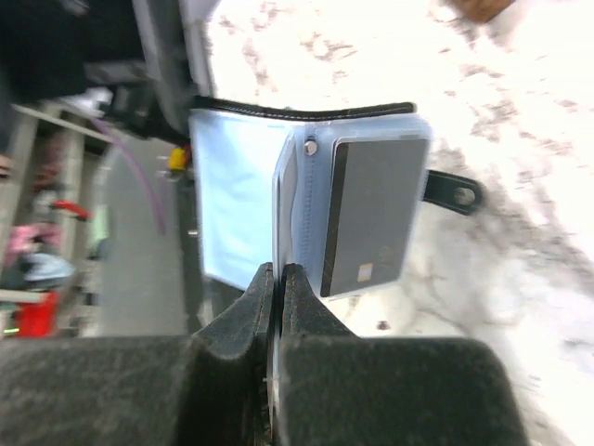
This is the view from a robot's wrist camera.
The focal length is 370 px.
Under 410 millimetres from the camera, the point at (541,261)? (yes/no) yes
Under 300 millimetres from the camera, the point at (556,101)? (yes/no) yes
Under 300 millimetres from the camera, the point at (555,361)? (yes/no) yes
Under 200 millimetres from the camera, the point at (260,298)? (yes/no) yes
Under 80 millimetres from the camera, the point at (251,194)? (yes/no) no
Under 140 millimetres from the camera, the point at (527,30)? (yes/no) no
